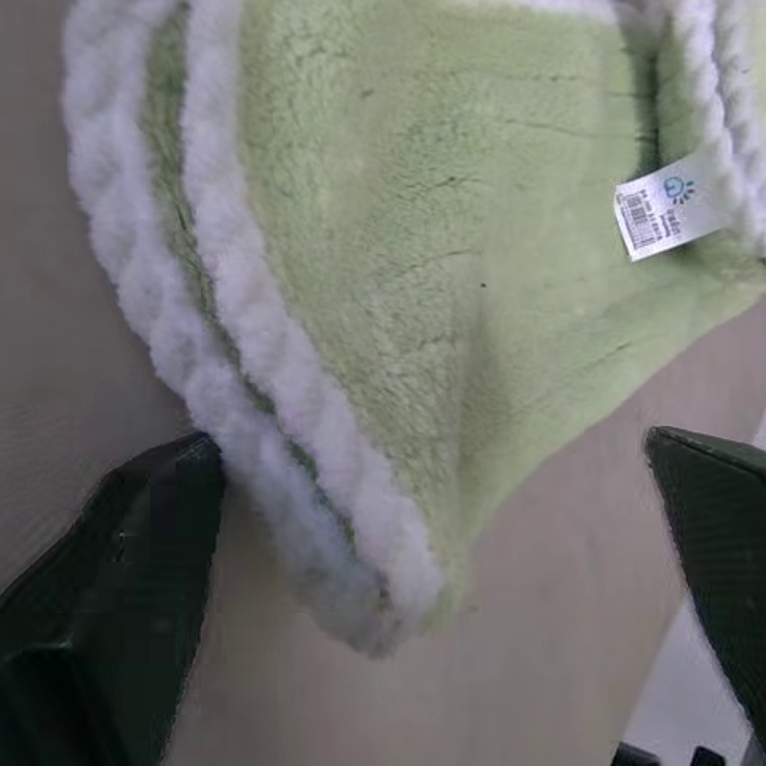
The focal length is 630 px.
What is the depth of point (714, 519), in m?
0.081
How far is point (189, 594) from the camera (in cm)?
7.9
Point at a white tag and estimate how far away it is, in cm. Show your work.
Pixel: (663, 208)
Edge pixels: (619, 225), (717, 186)
Span in pixels = sqrt((717 - 619)**2 + (225 - 186)**2) = 105 px
True span ~ 3.3 cm
Depth = focal length * true span / span in pixels = 630 * 3.3 / 105 = 19.8 cm
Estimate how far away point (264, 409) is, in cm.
8.4
